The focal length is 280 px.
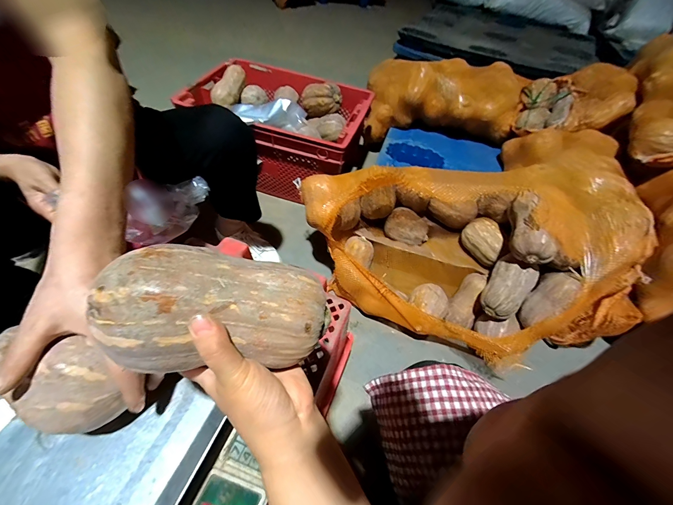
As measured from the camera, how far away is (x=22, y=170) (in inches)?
17.95

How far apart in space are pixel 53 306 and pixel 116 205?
4.57 inches

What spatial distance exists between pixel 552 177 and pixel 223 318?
87.5cm

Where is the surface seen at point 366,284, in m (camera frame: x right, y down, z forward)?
(0.082, 0.087, 0.769)

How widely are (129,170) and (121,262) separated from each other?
8.18 inches

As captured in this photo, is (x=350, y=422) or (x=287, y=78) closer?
(x=350, y=422)

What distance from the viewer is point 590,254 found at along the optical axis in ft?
2.121

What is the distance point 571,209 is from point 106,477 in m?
0.963

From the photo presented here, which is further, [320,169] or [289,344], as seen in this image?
[320,169]

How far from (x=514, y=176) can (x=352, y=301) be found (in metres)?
0.562

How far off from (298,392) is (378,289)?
56.3 cm

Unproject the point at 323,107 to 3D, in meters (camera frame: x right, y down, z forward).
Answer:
(-0.050, -0.556, 1.091)

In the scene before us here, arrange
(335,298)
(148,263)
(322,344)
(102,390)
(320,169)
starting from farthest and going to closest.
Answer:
(320,169)
(335,298)
(322,344)
(102,390)
(148,263)

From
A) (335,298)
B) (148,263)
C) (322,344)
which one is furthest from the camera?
(335,298)

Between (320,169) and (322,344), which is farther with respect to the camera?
(320,169)

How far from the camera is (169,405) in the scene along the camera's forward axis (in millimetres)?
326

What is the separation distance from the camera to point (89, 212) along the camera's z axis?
281 millimetres

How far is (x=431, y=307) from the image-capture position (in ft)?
2.536

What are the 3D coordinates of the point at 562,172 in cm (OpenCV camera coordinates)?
(59.3, -20.9, 74.8)

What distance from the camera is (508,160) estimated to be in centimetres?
111.6

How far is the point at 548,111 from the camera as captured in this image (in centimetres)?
108.5

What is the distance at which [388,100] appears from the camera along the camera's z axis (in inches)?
48.43

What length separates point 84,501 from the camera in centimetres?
27.3
